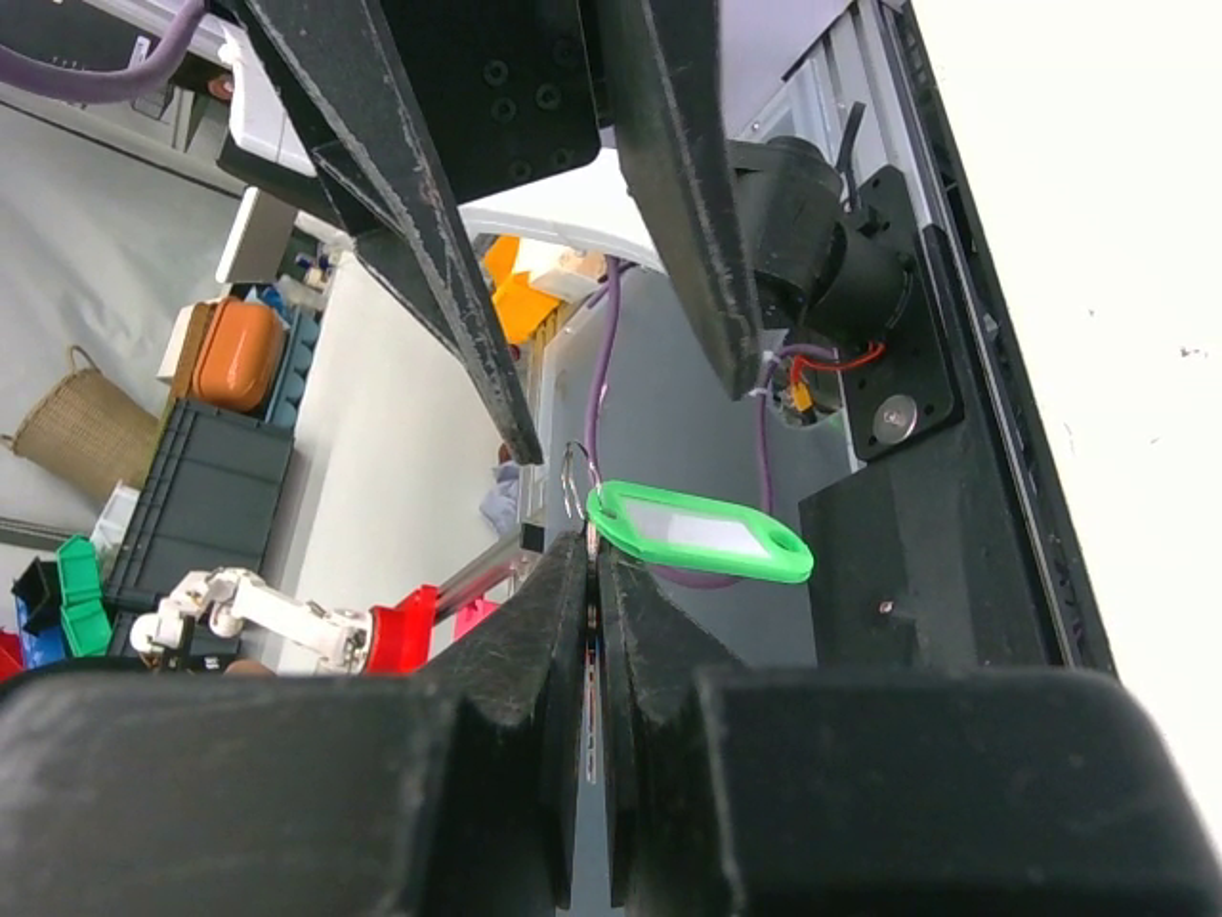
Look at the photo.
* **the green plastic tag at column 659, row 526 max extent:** 4 centimeters.
